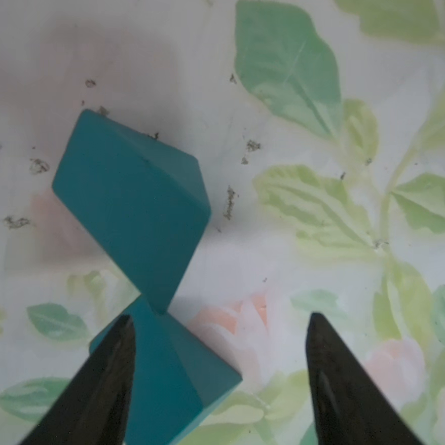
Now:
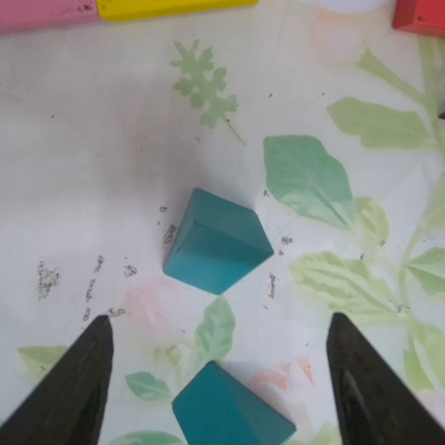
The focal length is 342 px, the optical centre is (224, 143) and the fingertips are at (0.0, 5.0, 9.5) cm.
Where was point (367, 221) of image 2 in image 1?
[354, 131]
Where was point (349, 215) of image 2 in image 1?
[334, 121]
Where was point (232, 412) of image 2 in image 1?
[172, 364]
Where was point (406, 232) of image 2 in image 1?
[397, 151]
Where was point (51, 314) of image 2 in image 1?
out of view
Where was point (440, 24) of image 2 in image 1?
out of view
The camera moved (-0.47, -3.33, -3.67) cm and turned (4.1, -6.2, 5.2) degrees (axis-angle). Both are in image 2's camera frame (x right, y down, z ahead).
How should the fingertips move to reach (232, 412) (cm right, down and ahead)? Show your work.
Match in image 1: (172, 364)
Lens distortion: small, but non-square pixels can throw off triangulation
Depth ≈ 15.3 cm
Right of the camera ≈ 0.4 cm
Down from the camera ≈ 11.3 cm
From the fingertips = (right, down, depth) − fingertips = (0.4, 11.3, 15.3) − (0.0, 5.0, 9.5) = (0.4, 6.3, 5.8) cm
If I closed now, would that point be between the fingertips? no
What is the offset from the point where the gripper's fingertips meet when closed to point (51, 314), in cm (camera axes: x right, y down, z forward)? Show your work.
Match in image 1: out of view, so can't triangulate
Depth ≈ 15.4 cm
Right of the camera ≈ -7.8 cm
Down from the camera ≈ 7.2 cm
From the fingertips = (right, down, depth) − fingertips = (-7.8, 7.2, 15.4) − (0.0, 5.0, 9.5) = (-7.8, 2.2, 5.9) cm
If I closed now, would that point be between the fingertips? no
